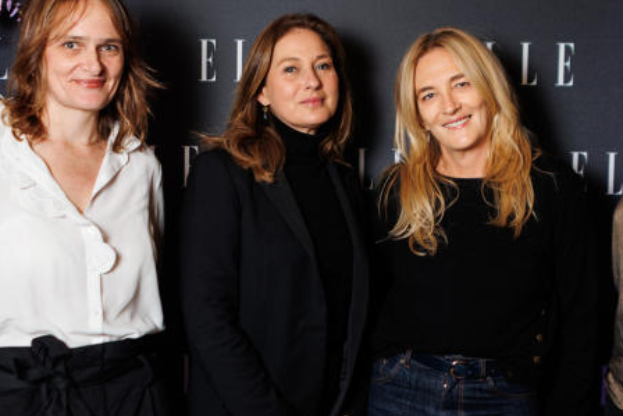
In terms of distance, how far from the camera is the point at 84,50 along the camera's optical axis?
1.73m

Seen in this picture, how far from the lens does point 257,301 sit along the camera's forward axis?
1797 millimetres

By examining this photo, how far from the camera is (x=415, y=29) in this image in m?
2.25

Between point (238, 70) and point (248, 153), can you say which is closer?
point (248, 153)

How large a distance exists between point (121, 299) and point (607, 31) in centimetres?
142

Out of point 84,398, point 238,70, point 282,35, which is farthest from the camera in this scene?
point 238,70

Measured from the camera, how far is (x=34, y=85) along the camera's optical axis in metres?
1.75

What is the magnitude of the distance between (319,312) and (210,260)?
25 cm

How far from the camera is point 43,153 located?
1.71 meters

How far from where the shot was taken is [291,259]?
1788 mm

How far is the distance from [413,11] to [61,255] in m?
1.13

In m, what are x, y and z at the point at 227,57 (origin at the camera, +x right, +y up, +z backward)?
(-0.22, 0.39, -2.29)

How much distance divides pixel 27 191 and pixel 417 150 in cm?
82

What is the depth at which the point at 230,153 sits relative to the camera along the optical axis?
184cm

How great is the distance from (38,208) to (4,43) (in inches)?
33.8

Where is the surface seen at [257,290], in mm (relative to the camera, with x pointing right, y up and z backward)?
(-111, -173, -1795)

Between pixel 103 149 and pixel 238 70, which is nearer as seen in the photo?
pixel 103 149

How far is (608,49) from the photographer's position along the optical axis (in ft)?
7.30

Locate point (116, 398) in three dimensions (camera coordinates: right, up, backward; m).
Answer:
(-0.37, -0.37, -1.65)

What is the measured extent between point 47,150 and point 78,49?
8.3 inches

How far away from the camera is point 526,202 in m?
1.75

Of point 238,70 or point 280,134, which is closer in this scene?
point 280,134

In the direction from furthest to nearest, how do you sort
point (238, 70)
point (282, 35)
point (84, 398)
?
point (238, 70) → point (282, 35) → point (84, 398)
